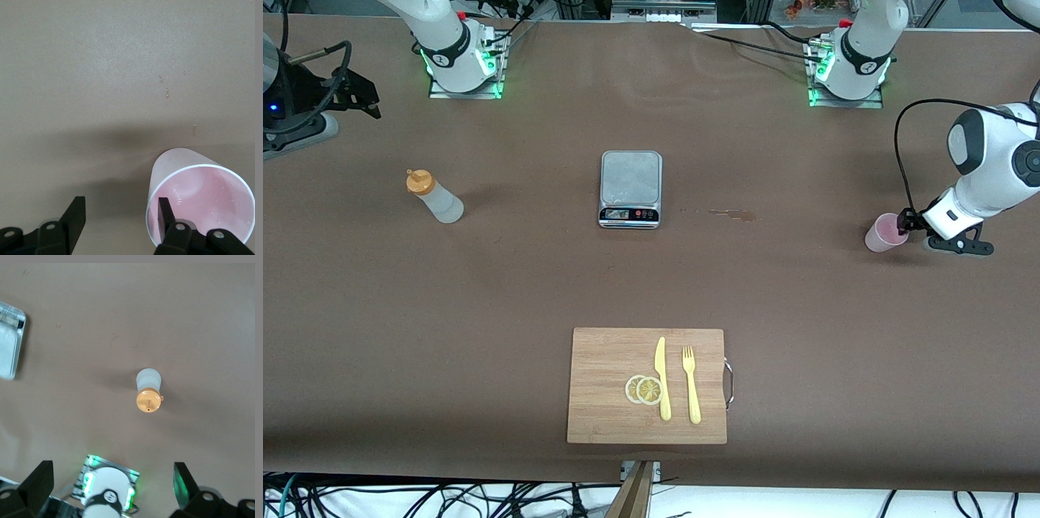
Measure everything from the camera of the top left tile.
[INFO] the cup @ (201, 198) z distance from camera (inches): 8.0
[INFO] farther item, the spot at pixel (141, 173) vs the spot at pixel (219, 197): spot at pixel (141, 173)
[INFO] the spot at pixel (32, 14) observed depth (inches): 7.6
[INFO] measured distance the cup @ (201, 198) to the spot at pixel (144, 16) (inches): 7.3
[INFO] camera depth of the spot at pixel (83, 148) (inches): 8.5
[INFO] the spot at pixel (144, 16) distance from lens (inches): 7.5
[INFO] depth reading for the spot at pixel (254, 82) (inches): 7.8
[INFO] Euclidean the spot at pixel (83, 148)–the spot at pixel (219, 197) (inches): 5.5
